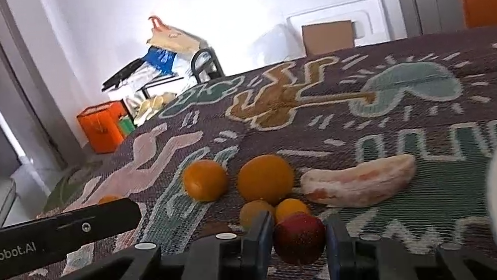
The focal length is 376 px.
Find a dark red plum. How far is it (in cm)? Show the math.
Position in the image: (298, 237)
Edge pixels: (299, 212), (299, 265)
Size in the image = 265 - 212 = 53 px
Actual size ≈ 1.8 cm
Distance = focal length · actual size / size in the image = 376 · 1.8 / 53 = 12.8 cm
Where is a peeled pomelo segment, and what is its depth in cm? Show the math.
Position in the image: (359, 179)
Edge pixels: (302, 194), (413, 175)
Size in the image = √((413 - 302)² + (194 - 175)²) = 113 px
Actual size ≈ 8.1 cm
Distance = focal length · actual size / size in the image = 376 · 8.1 / 113 = 27.0 cm
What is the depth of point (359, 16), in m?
1.635
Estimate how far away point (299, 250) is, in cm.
11.8
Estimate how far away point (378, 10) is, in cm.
159.6
